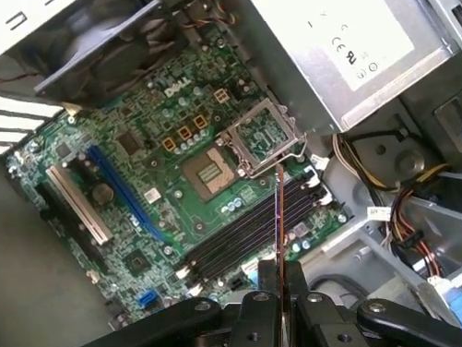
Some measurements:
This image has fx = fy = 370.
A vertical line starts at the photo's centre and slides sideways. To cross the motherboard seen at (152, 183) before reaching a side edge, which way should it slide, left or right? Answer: left
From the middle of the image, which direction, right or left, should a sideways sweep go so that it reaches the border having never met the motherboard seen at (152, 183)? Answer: right
